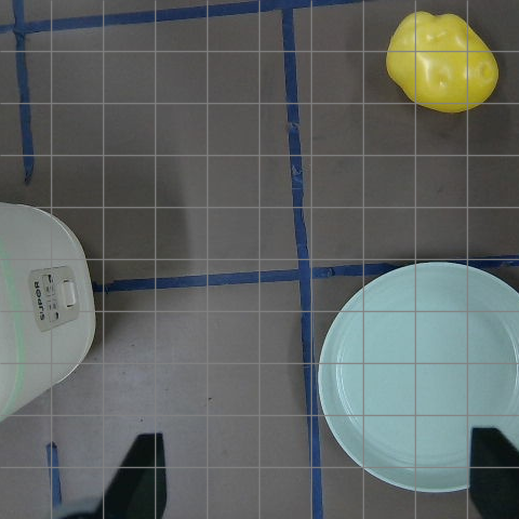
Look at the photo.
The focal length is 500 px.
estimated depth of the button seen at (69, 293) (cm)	39.0
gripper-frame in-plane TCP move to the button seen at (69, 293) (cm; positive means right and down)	-17.3, -0.6
